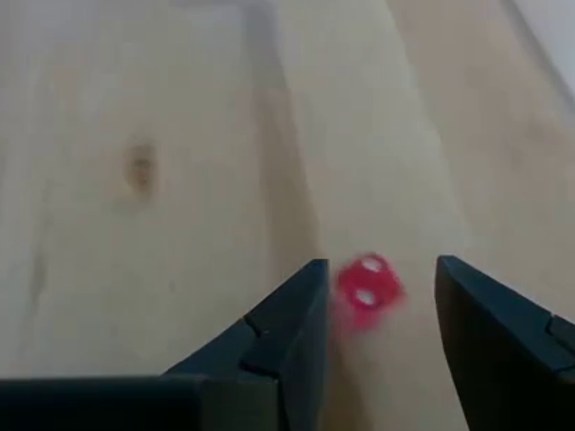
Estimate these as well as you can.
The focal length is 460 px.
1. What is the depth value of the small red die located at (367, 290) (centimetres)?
Maybe 12 cm.
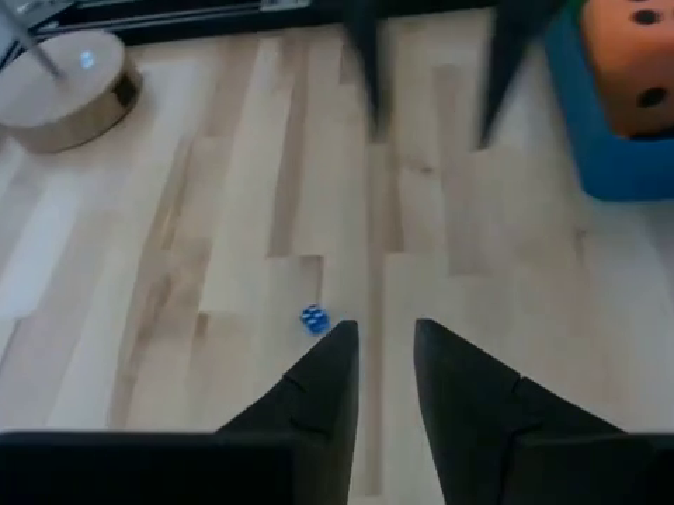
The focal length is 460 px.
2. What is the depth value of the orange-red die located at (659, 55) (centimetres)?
Maybe 28 cm.
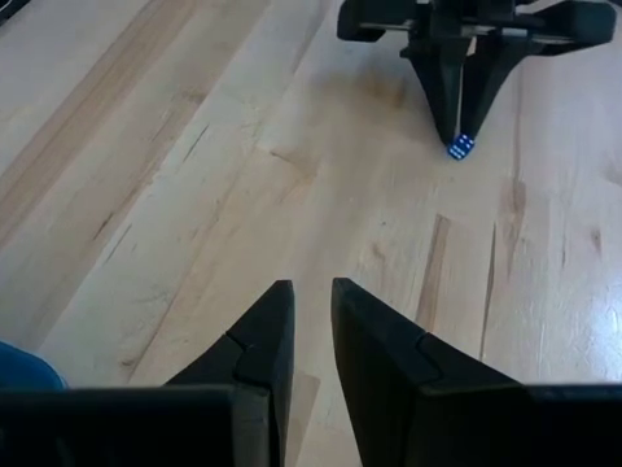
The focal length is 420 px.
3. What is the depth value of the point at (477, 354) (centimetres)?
Maybe 26 cm.
